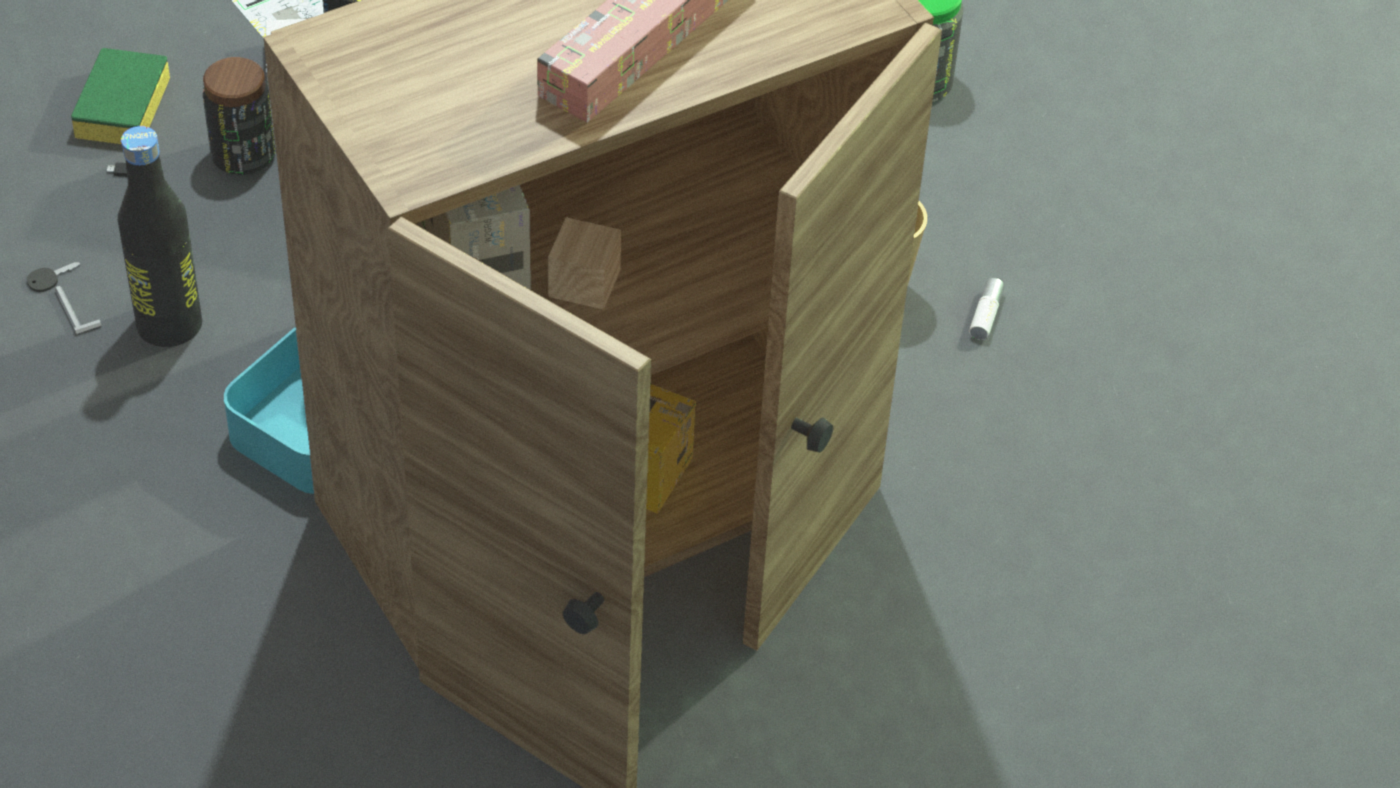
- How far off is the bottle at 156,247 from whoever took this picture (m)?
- ~2.38 metres
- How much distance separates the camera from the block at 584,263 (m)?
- ~2.12 metres
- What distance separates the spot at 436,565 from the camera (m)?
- ~2.09 metres
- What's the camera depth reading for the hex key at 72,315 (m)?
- ~2.49 metres
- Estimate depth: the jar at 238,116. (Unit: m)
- ~2.56 metres
